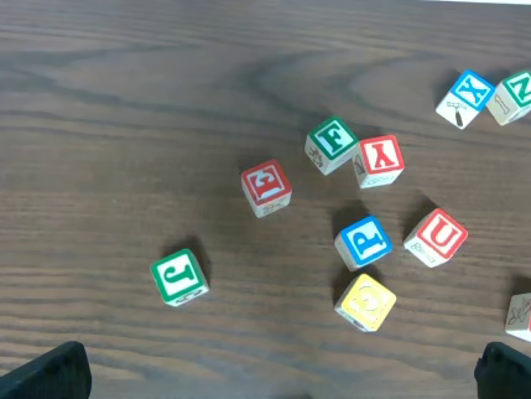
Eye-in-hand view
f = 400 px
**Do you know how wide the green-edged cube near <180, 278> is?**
Something like 0.031 meters.

